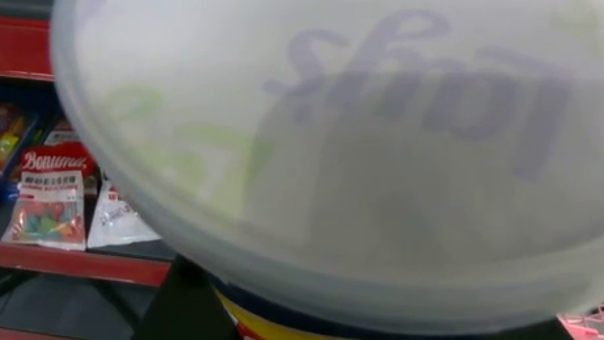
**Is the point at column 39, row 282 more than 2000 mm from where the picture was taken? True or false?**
false

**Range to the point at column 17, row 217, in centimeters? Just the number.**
64.0

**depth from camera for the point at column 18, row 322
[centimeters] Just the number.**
95.5

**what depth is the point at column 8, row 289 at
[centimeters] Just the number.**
98.7

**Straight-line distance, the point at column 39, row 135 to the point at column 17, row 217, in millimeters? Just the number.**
152

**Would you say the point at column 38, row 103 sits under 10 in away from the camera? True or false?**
false

